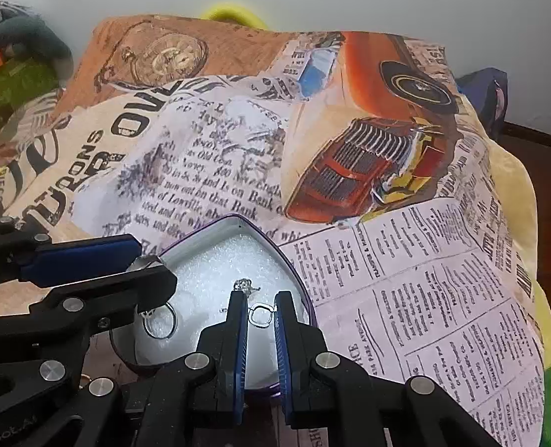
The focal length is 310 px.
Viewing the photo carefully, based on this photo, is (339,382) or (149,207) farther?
(149,207)

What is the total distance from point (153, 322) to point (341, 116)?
233mm

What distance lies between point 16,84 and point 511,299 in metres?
1.78

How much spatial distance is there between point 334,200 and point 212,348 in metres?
0.15

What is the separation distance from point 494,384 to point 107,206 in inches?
10.76

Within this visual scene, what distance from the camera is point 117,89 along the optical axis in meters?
0.40

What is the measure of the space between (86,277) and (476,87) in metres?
1.35

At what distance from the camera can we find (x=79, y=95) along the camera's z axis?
1.403 ft

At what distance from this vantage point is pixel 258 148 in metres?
0.22

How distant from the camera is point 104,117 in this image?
0.866ft

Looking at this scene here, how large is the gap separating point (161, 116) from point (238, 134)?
71 millimetres

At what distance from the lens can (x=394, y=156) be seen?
23.9cm

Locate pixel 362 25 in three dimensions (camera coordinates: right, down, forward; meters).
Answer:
(0.369, -0.807, 1.033)

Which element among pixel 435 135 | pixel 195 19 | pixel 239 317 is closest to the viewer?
pixel 239 317

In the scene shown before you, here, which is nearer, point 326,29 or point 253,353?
point 253,353

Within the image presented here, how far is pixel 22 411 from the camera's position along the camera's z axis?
3.9 cm

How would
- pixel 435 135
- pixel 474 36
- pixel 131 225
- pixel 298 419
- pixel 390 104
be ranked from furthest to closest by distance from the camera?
pixel 474 36, pixel 390 104, pixel 435 135, pixel 131 225, pixel 298 419

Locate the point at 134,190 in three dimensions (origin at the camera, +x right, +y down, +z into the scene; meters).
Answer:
(-0.103, -0.025, 0.208)

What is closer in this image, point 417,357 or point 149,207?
point 417,357

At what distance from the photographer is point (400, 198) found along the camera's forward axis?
220mm

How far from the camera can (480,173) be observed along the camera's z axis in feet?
0.85

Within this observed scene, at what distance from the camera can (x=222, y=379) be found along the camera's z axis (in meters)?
0.07

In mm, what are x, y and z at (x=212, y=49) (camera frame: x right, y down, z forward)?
(-100, -287, 441)
